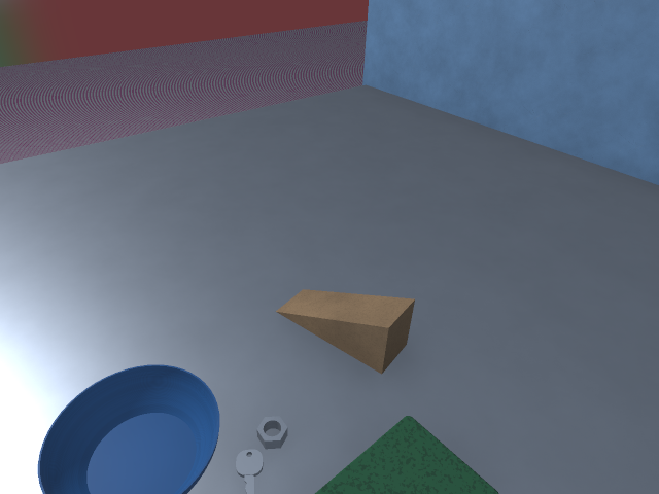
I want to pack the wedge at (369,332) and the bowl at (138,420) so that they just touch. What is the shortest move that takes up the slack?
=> approx. 11.7 centimeters
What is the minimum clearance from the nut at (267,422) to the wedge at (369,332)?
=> approx. 8.8 centimeters
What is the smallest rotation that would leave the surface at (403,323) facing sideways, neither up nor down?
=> approx. 0°
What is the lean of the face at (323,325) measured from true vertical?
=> approx. 0°
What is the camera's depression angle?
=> approx. 35°
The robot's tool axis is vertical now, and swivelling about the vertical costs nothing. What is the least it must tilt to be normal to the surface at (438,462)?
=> approx. 0°
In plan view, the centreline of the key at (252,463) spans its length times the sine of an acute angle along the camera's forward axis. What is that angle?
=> approx. 82°
